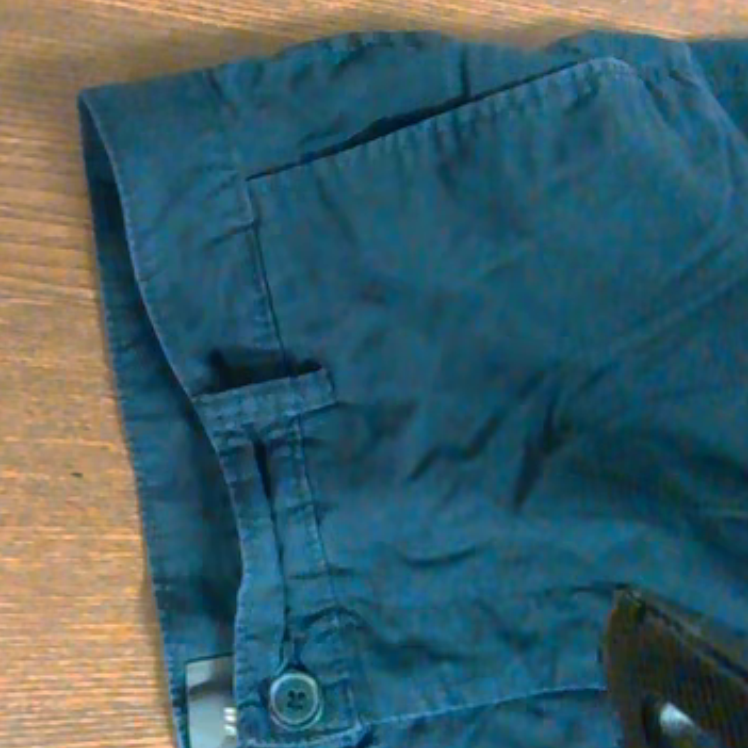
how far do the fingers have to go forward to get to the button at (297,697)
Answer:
8.3 cm.
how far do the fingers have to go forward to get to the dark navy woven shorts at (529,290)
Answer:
16.6 cm.
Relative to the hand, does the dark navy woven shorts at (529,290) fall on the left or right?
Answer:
Right.
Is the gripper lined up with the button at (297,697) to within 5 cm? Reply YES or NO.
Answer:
NO.
